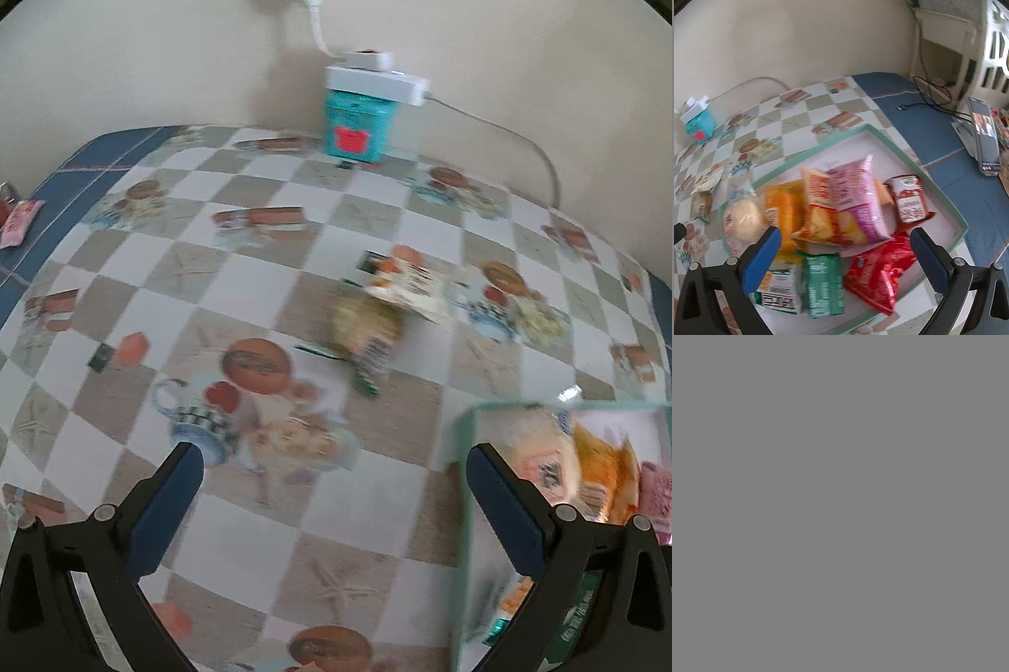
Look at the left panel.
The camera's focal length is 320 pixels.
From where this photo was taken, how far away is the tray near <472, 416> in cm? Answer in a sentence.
That's 17.9 cm.
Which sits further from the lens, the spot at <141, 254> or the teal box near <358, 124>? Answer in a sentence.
The teal box near <358, 124> is farther.
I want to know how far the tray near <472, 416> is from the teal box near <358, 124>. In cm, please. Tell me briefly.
Straight line: 33.0 cm.
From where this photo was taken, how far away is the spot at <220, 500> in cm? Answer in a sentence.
The spot at <220, 500> sits about 16.7 cm away.
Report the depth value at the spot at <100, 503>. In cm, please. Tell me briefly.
About 15.1 cm.
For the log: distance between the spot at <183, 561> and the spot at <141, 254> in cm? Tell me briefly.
Estimated: 26.7 cm.
